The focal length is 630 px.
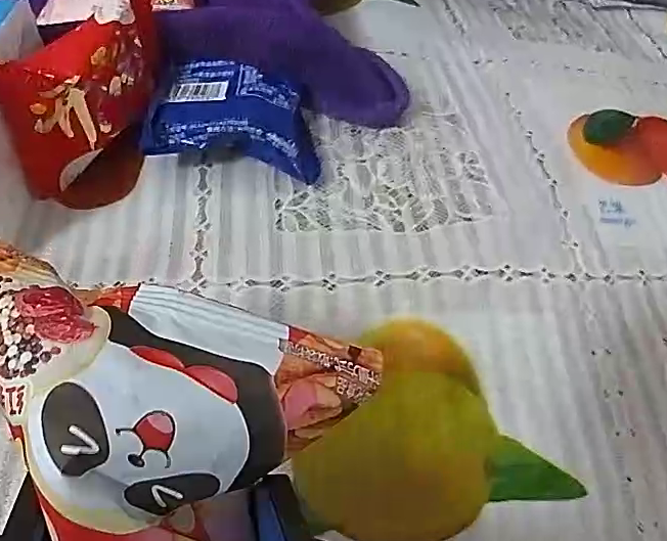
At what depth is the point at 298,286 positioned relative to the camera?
185 millimetres

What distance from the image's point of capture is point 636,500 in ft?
0.488

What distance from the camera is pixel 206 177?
0.211m

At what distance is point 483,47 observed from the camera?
0.276 m

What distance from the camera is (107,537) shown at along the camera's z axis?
0.088m

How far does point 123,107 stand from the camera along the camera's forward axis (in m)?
0.201

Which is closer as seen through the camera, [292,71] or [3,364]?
[3,364]

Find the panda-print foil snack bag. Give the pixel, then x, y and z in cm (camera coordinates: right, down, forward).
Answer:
(156, 420), at (-2.5, 2.1, 8.5)

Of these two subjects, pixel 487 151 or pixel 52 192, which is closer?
pixel 52 192

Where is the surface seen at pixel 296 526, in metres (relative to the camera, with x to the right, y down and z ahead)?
(-0.005, 0.041, 0.096)

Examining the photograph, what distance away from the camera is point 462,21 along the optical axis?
292mm

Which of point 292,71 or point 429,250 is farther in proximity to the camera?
point 292,71

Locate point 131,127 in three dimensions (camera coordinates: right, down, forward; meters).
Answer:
(-0.074, -0.055, 0.226)

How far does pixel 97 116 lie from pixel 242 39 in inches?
2.41

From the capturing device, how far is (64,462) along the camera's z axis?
0.081 m

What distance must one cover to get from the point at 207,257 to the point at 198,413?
0.107m

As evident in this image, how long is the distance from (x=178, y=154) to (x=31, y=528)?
15.7cm

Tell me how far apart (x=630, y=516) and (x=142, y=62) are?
0.685 feet
